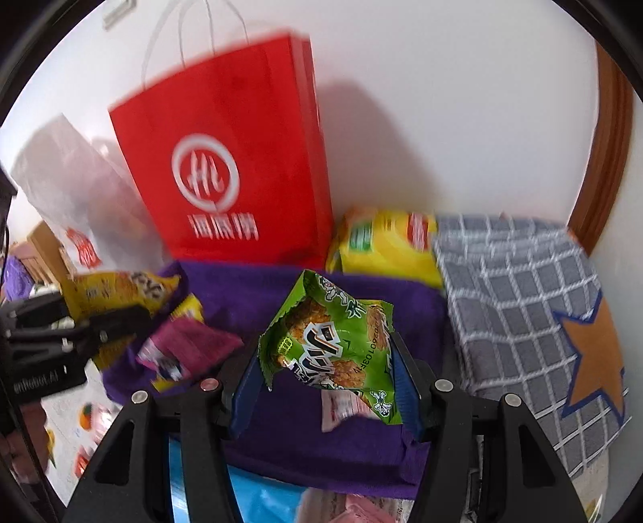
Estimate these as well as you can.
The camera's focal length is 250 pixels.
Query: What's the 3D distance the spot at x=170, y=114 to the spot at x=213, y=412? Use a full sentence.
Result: The vector from the spot at x=170, y=114 to the spot at x=213, y=412 has a length of 9.6 inches.
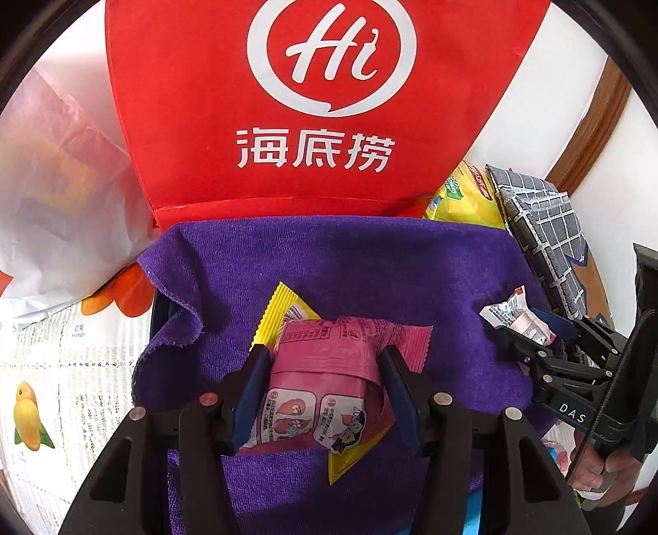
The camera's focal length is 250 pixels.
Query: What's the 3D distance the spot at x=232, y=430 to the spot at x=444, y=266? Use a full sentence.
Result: The vector from the spot at x=232, y=430 to the spot at x=444, y=266 has a length of 8.5 inches.
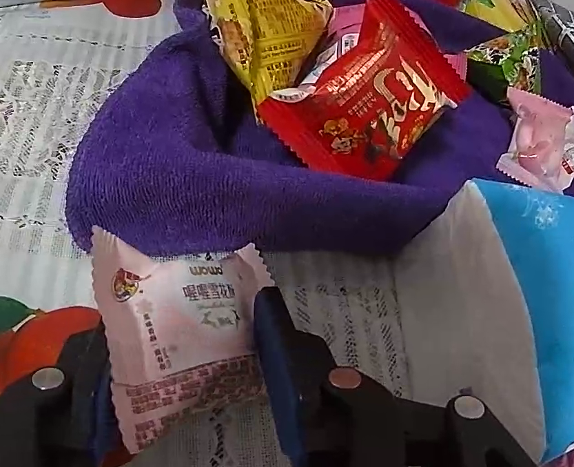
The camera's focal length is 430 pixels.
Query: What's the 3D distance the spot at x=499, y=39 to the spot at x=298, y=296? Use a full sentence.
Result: The vector from the spot at x=499, y=39 to the spot at x=298, y=296 has a length of 10.1 inches.
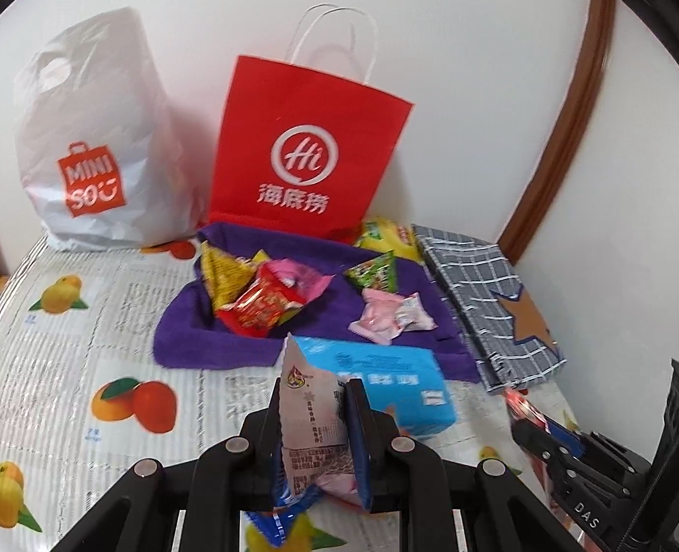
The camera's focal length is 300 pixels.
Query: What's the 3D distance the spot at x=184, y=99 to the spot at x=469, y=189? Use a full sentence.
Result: The vector from the spot at x=184, y=99 to the spot at x=469, y=189 has a length of 23.1 inches.
